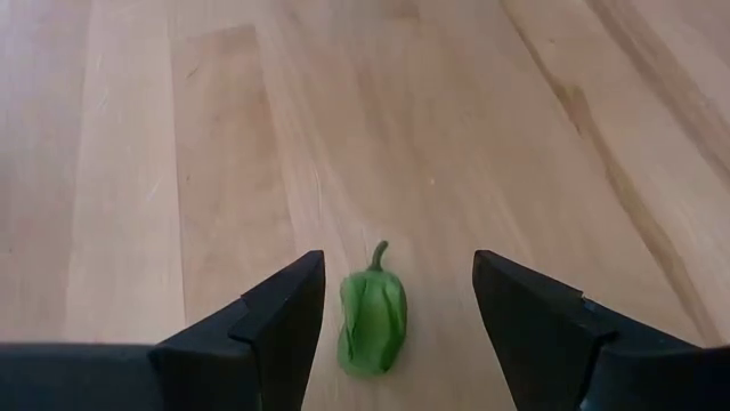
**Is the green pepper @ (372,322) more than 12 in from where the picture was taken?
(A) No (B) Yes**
A

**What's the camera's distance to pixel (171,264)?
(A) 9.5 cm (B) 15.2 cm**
B

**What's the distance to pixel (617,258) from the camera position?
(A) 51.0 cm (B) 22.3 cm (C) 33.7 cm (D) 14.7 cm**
D

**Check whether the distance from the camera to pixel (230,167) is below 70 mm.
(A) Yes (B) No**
B

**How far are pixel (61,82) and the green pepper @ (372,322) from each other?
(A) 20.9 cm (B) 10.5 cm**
A

